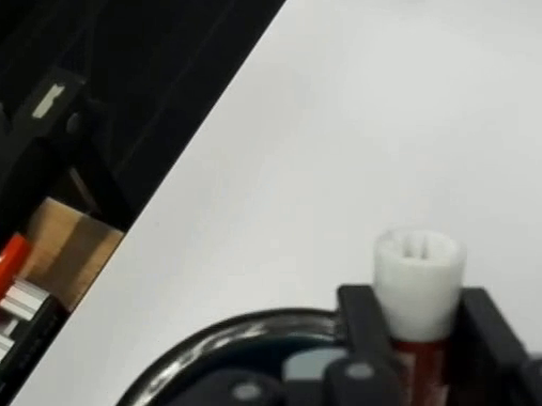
What's the depth of the black clamp seen at x=10, y=180 in this frame (centimeters)? No need to be exact. Don't use digits.
Answer: Thirty-two centimetres
6 centimetres — is the surface at x=483, y=327 closer than that to the camera?
Answer: No
is the surface at x=229, y=402 further away than 19 centimetres from cam
Answer: No
